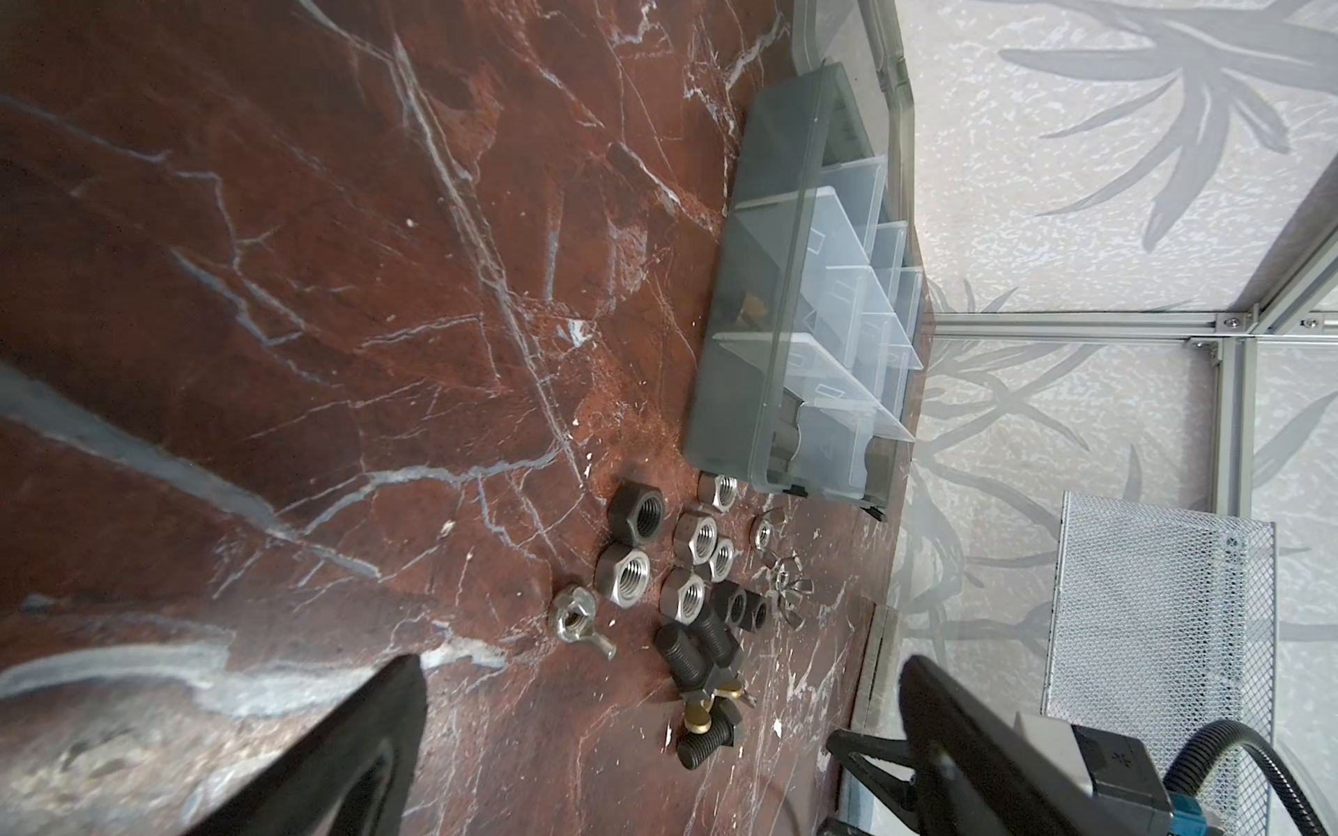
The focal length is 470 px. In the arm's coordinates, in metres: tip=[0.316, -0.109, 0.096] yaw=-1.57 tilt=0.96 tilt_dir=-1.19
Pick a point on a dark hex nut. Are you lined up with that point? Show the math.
Dark hex nut: pixel (638, 500)
Spot straight below the gripper: (436, 564)
Error right in the image ~ 0.080 m
Error up in the image ~ 0.001 m
Image right, in the arm's axes = (cos(yaw), sin(yaw)) = (cos(-1.57), sin(-1.57)) = (0.001, -1.000)
Image up, in the arm's axes = (-sin(yaw), cos(yaw)) = (1.000, 0.001)
Move = error right * image right + error up * image up = 0.080 * (0.001, -1.000) + 0.001 * (1.000, 0.001) = (0.001, -0.080) m
Goal = tip + move = (0.316, -0.109) + (0.001, -0.080) = (0.317, -0.189) m
Distance to move = sqrt(0.001**2 + (-0.080)**2) = 0.080 m
Lined up (within 0.02 m)? 0.080 >= 0.02, so no
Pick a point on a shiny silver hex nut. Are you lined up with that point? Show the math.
Shiny silver hex nut: pixel (694, 532)
Spot straight below the gripper: (436, 564)
Error right in the image ~ 0.126 m
Error up in the image ~ -0.028 m, ignoring height (the point only appears above the landing spot because of the viewpoint)
Image right, in the arm's axes = (cos(yaw), sin(yaw)) = (cos(-1.57), sin(-1.57)) = (0.001, -1.000)
Image up, in the arm's axes = (-sin(yaw), cos(yaw)) = (1.000, 0.001)
Move = error right * image right + error up * image up = 0.126 * (0.001, -1.000) + (-0.028) * (1.000, 0.001) = (-0.028, -0.126) m
Goal = tip + move = (0.316, -0.109) + (-0.028, -0.126) = (0.288, -0.235) m
Distance to move = sqrt((-0.028)**2 + (-0.126)**2) = 0.129 m
Lined up (within 0.02 m)? 0.129 >= 0.02, so no
